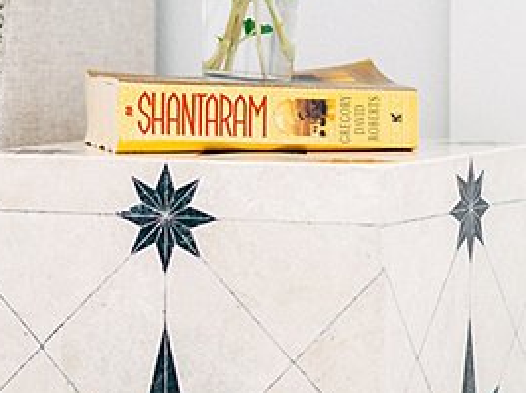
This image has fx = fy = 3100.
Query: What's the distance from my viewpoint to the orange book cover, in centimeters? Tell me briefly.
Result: 199 cm or so.
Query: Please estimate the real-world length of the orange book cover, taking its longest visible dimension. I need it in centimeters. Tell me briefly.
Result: Around 21 cm, longest side.
